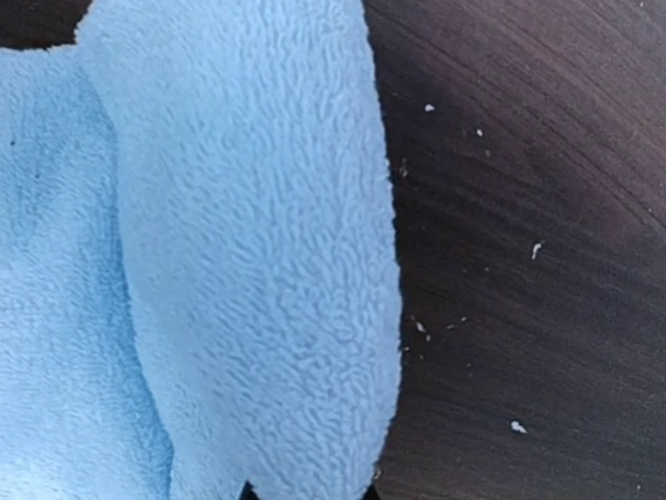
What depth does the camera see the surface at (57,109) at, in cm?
It's 10.8 centimeters away.
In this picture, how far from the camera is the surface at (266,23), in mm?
Approximately 79 millimeters.
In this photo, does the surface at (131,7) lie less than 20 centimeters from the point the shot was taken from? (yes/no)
Yes
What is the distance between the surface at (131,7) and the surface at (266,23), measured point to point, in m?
It comes to 0.036 meters.
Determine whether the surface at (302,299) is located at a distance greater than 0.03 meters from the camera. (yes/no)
Yes
